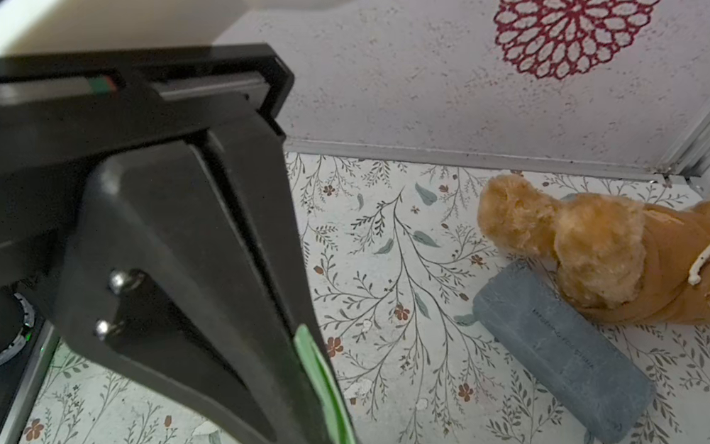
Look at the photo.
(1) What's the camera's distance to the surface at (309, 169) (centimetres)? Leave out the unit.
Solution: 57.0
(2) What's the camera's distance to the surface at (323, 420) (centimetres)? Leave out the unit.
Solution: 10.1
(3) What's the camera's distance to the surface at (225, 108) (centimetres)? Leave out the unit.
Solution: 11.5
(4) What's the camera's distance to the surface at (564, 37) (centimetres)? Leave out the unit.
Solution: 55.0
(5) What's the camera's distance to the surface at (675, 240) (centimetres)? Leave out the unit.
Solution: 42.2
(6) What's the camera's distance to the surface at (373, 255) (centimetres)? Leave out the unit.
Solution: 50.9
